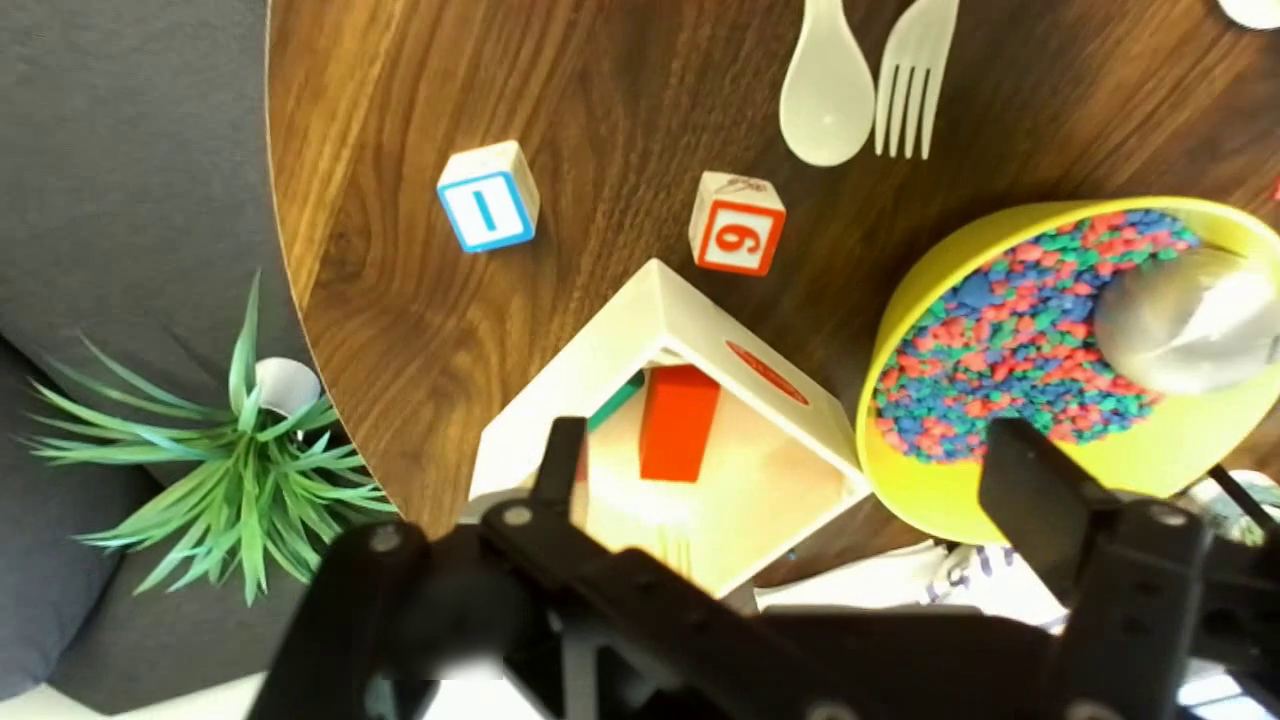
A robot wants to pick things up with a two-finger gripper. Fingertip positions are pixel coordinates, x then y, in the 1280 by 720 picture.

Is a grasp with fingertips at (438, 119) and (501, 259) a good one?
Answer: Yes

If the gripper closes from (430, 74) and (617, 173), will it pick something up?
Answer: No

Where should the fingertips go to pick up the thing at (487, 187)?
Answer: [[434, 204], [556, 170]]

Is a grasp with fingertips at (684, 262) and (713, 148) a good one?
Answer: No

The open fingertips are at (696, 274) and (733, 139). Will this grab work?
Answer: No

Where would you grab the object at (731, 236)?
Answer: [[669, 203], [790, 223]]

